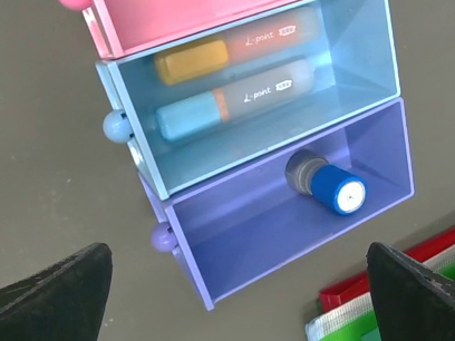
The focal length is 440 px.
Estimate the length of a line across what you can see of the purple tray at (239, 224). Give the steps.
Real size ≈ 18.0 cm
Edge pixels: (158, 249), (410, 170)
Apparent size = √((410 − 158)² + (249 − 170)²) = 264 px
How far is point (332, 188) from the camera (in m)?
0.292
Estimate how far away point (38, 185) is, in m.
0.275
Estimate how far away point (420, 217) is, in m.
0.422
